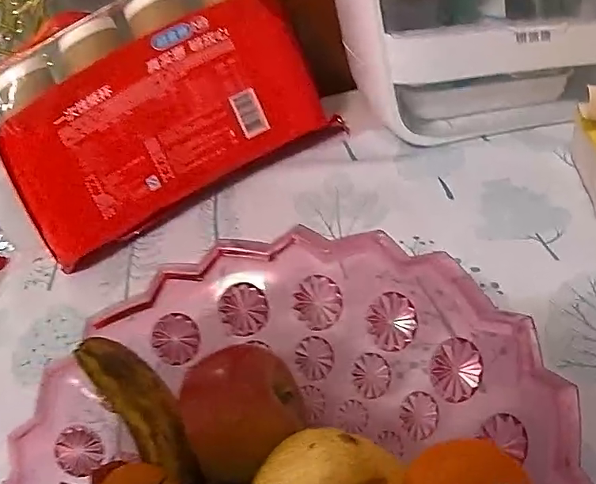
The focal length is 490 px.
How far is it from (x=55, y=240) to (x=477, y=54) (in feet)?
1.262

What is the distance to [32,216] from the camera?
40.3 centimetres

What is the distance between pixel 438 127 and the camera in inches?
16.13

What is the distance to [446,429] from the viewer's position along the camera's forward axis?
0.643 ft

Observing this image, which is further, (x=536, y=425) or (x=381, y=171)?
(x=381, y=171)

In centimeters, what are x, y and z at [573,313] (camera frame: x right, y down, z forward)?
(16.3, 3.6, 25.4)

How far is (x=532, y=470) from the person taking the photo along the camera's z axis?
0.488ft

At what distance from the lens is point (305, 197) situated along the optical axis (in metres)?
0.408

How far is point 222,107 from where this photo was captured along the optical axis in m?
0.415

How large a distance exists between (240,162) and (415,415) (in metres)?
0.291

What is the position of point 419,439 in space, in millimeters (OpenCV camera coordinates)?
(56, 91, 205)

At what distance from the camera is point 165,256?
40.7 cm

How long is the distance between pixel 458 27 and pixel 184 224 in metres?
0.282

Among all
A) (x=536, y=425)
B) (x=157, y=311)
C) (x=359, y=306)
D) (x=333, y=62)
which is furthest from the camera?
(x=333, y=62)

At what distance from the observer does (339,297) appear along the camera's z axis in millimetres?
252

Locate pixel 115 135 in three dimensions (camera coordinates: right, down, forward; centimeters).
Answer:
(-15.8, -9.8, 39.3)

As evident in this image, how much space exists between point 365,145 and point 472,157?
10.1 centimetres

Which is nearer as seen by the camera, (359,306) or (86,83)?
(359,306)

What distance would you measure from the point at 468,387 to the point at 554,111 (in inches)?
13.07

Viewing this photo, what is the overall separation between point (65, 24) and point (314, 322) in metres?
0.382

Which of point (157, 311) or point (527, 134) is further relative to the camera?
point (527, 134)

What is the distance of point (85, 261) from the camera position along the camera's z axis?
445mm

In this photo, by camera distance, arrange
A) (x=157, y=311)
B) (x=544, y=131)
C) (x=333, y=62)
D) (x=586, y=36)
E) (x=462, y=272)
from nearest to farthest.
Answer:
1. (x=462, y=272)
2. (x=157, y=311)
3. (x=586, y=36)
4. (x=544, y=131)
5. (x=333, y=62)
